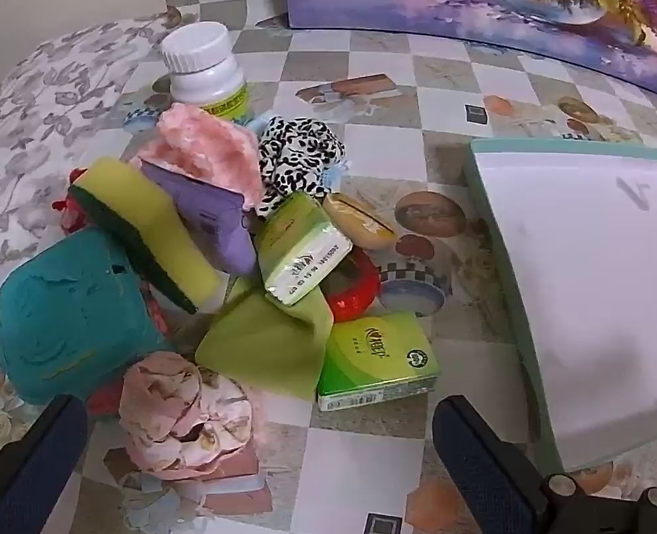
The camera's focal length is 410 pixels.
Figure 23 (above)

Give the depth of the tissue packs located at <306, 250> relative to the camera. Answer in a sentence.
The camera sees the tissue packs located at <306, 250> at a depth of 20.3 centimeters.
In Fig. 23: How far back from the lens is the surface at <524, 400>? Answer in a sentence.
The surface at <524, 400> lies at roughly 22.1 centimeters from the camera.
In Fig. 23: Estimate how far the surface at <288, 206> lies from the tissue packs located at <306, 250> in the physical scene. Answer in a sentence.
Taking depth into account, the tissue packs located at <306, 250> and the surface at <288, 206> are 4.9 centimeters apart.
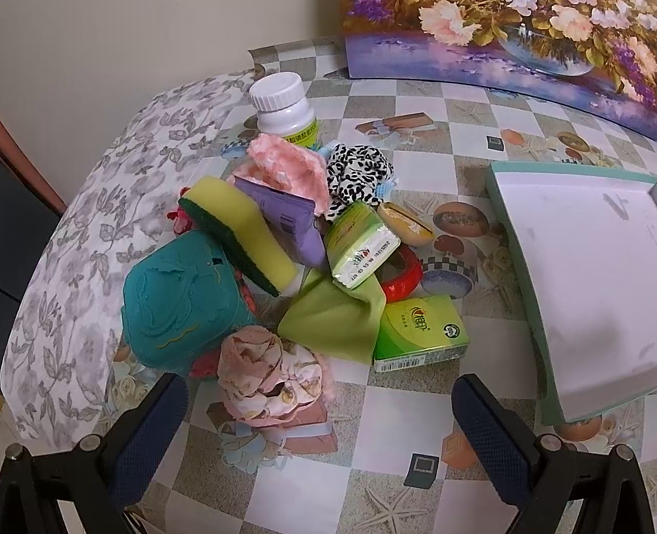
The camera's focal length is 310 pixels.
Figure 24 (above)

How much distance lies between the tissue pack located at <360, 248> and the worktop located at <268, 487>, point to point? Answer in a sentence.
A straight line from the tissue pack located at <360, 248> to the worktop located at <268, 487> would be 18.2 centimeters long.
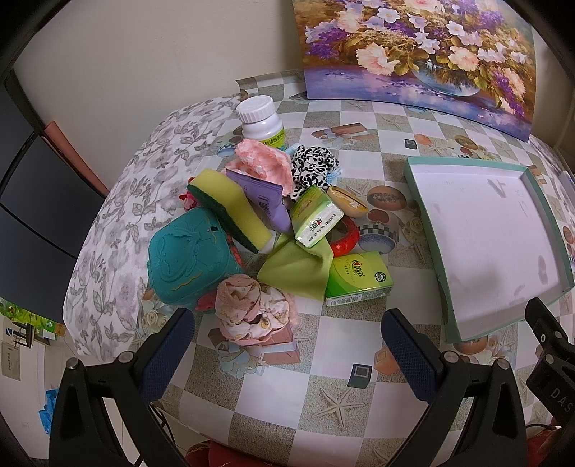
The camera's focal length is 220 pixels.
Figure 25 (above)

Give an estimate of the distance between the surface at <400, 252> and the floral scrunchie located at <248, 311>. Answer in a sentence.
The Euclidean distance from the surface at <400, 252> to the floral scrunchie located at <248, 311> measures 17.5 centimeters.
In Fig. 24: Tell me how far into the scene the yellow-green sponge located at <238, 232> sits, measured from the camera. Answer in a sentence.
The camera sees the yellow-green sponge located at <238, 232> at a depth of 18.6 centimeters.
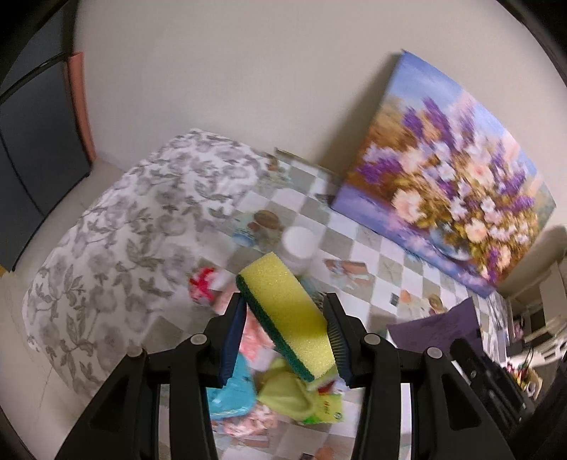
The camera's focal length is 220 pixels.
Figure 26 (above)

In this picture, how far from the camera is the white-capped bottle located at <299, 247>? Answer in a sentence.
Seen from the camera, the white-capped bottle located at <299, 247> lies at a depth of 28.5 centimeters.
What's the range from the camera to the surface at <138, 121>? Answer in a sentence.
The surface at <138, 121> lies at roughly 64.3 centimeters from the camera.
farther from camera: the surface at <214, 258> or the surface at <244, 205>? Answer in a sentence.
From the camera's viewpoint, the farther of the surface at <214, 258> and the surface at <244, 205> is the surface at <244, 205>.
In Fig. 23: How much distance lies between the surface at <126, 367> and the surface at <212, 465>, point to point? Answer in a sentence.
Between the surface at <126, 367> and the surface at <212, 465>, the distance is 7.6 centimeters.
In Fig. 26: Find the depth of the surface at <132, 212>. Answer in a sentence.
From where the picture was taken, the surface at <132, 212> is about 37.0 centimeters away.
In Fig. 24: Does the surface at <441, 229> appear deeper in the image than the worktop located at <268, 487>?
Yes
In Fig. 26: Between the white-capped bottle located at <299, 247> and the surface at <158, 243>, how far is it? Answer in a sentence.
In the real scene, the surface at <158, 243> and the white-capped bottle located at <299, 247> are separated by 25.6 centimeters, point to point.
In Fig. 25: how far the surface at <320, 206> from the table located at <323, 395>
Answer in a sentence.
The distance from the surface at <320, 206> to the table located at <323, 395> is 18.2 centimeters.
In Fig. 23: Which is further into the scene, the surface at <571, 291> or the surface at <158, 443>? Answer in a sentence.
Comparing the surface at <571, 291> with the surface at <158, 443>, the object at greater depth is the surface at <571, 291>.
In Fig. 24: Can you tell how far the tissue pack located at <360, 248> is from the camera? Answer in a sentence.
The photo places the tissue pack located at <360, 248> at a depth of 19.7 centimeters.
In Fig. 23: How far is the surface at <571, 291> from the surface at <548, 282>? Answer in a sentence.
Between the surface at <571, 291> and the surface at <548, 282>, the distance is 2.0 centimeters.
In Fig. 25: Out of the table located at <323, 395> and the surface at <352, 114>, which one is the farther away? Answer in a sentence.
Ranking the table located at <323, 395> and the surface at <352, 114> by depth, the farther comes out as the surface at <352, 114>.
